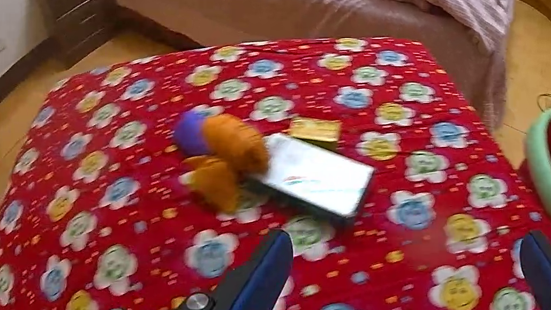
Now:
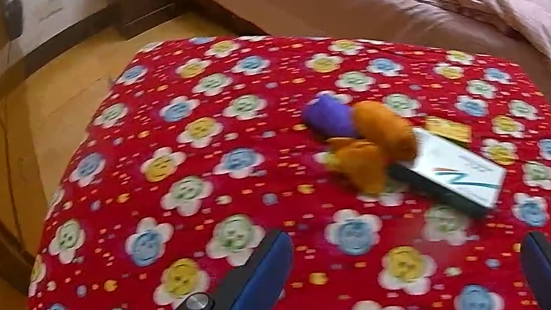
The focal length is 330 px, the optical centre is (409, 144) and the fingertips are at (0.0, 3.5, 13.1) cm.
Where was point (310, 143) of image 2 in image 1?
[178, 164]
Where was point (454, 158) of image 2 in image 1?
[311, 162]
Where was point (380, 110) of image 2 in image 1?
[227, 123]
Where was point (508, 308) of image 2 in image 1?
out of view
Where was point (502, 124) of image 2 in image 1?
[388, 113]
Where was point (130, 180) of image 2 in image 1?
[39, 221]
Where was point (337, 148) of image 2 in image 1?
[194, 167]
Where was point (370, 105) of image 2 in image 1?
[215, 119]
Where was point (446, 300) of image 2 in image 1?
out of view
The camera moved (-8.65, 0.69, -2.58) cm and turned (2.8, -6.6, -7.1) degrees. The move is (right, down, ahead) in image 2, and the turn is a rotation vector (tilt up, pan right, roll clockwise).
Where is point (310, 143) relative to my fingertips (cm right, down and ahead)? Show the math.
Same point in image 1: (178, 164)
Lens distortion: too large to triangulate
Depth by eye ≈ 28.1 cm
Right of the camera ≈ -8.7 cm
Down from the camera ≈ -0.1 cm
Offset = (right, down, depth) - fingertips = (-8.7, -0.1, 28.1) - (0.0, 3.5, 13.1) = (-8.7, -3.6, 15.0) cm
Between the fingers? no
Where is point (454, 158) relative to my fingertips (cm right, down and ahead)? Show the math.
Same point in image 1: (311, 162)
Lens distortion: small
With the camera's turn undone = (311, 162) rotated by (-2.8, 6.6, 7.1) degrees = (348, 168)
Parallax in x = 348 - 454 = -106 px
Pixels from centre = 348 - 409 = -61 px
Depth = (focal length * move right - pixels from centre * move ahead) / parallax = (330 * (-8.65) - (-61) * (-2.58)) / (-106) = (-2854.5 - 157.38) / (-106) = -3011.88 / (-106) = 28.4 cm
Right of the camera = (x - centre x) * depth / focal length = (454 - 409) * 28.4 / 330 = 3.9 cm
Down from the camera = (y - centre y) * depth / focal length = (158 - 144) * 28.4 / 330 = 1.2 cm
Offset = (right, down, depth) - fingertips = (3.9, 1.2, 28.4) - (0.0, 3.5, 13.1) = (3.9, -2.3, 15.3) cm
Between the fingers? no
